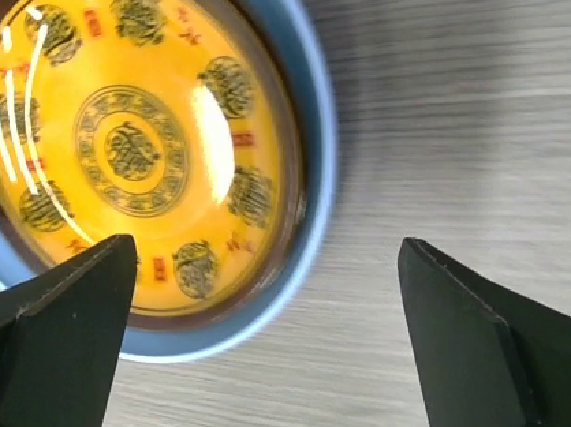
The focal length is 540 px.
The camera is 19 centimetres above the work surface.
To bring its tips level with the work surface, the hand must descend 6 centimetres.
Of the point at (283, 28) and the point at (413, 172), the point at (283, 28) is higher.
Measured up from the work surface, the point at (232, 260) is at 2 centimetres.
